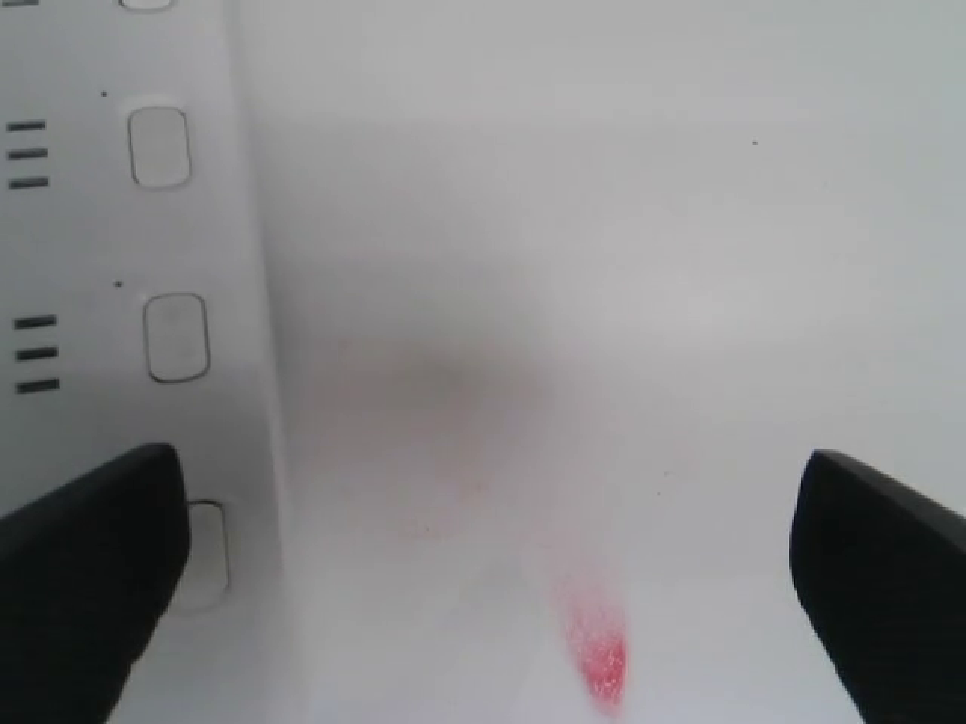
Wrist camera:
the power strip gripper-relative location (inches) ... 2.8 to the left, 0.8 up, 1.6 forward
